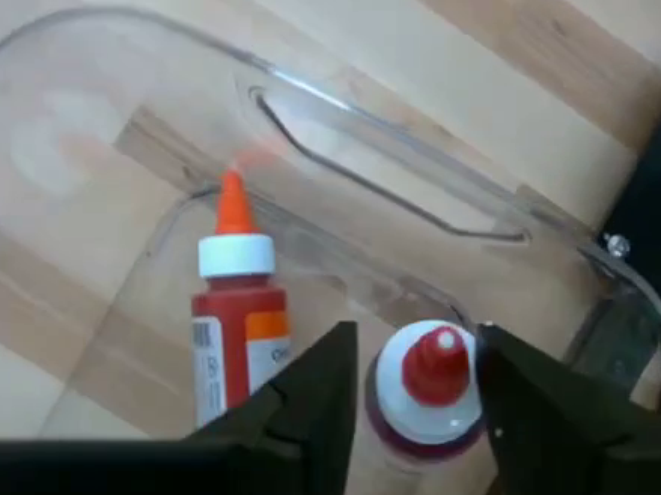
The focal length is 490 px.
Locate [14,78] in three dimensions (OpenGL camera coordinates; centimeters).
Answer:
(-13.0, 6.9, -21.4)

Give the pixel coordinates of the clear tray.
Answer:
(70,62)

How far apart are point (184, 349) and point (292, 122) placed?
0.107 meters

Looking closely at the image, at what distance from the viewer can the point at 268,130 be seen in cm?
21.7

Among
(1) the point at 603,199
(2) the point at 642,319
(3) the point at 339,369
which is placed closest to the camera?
(3) the point at 339,369

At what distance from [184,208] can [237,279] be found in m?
0.053

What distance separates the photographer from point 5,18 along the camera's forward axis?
0.708 ft

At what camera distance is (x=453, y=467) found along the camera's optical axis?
20.6 cm

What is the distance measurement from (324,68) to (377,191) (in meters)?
0.060

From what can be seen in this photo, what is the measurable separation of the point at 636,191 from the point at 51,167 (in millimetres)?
246

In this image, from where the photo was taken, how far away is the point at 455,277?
21.4 cm

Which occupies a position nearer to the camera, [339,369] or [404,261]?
[339,369]

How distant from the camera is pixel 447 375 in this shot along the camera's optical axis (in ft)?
0.339

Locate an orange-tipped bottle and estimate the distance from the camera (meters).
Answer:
[240, 301], 0.174 meters

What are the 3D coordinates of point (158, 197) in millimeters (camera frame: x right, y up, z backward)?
(-71, 21, -212)

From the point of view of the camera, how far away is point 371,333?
0.210 m

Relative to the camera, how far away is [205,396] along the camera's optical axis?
0.174 metres

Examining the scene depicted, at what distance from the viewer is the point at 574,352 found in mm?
213

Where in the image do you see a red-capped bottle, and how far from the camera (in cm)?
(420,391), 10.6 cm

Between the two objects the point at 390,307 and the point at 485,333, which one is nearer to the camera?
the point at 485,333
